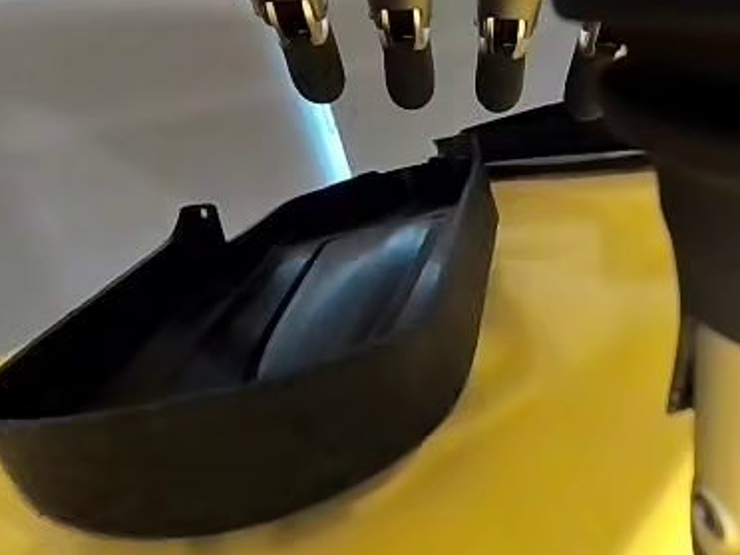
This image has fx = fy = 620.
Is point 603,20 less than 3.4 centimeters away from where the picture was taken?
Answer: no
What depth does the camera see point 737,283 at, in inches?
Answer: About 2.6 inches from the camera.
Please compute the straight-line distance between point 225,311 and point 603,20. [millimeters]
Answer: Somewhere around 274 millimeters.
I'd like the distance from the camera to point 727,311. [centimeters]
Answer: The depth is 6.8 centimeters.
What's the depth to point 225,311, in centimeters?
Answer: Around 31.7 centimeters.
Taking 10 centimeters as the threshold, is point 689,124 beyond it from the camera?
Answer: no
